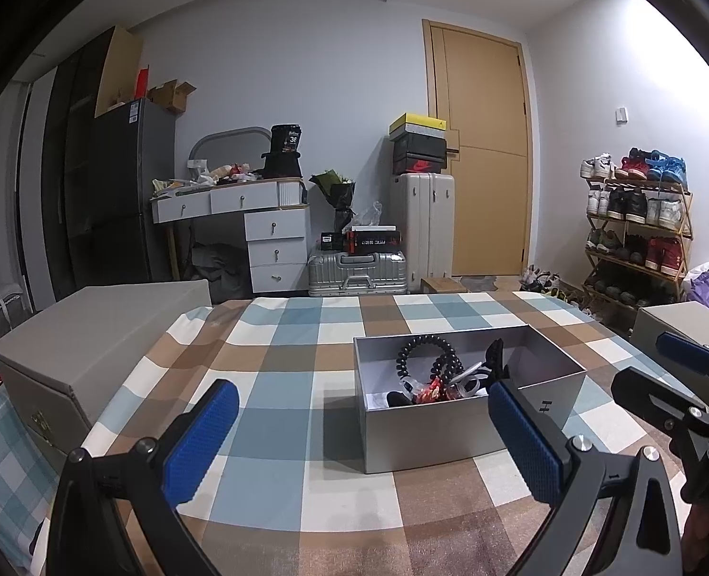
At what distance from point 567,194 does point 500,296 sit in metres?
1.831

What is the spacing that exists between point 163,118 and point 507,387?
2282 mm

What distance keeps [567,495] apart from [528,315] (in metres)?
0.463

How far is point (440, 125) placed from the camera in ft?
4.843

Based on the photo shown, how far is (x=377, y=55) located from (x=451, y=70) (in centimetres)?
56.6

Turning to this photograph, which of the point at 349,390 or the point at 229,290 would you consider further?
the point at 229,290

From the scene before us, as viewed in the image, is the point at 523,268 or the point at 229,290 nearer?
the point at 229,290

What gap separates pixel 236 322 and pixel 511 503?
1.346 feet

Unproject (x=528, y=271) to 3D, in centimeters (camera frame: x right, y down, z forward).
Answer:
(130.5, -13.4, 192.4)

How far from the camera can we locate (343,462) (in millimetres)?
190

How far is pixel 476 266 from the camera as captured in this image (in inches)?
85.66

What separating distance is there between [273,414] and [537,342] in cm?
25.9

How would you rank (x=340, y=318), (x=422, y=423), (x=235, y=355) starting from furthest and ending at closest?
1. (x=340, y=318)
2. (x=235, y=355)
3. (x=422, y=423)

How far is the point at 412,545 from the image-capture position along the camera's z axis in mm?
119

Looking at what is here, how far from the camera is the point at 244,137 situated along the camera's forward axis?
66.64 inches

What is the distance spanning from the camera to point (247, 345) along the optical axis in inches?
14.33

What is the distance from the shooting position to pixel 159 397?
0.808 feet

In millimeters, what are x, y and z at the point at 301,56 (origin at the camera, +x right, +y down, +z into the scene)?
(-392, -1656, 1580)

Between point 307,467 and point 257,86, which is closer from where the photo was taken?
point 307,467

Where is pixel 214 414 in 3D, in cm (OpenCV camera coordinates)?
(-4.8, 4.2, 8.4)

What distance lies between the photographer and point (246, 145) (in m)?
1.712

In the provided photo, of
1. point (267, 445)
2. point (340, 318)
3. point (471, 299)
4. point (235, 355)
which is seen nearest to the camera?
point (267, 445)

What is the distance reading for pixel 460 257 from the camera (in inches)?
84.42
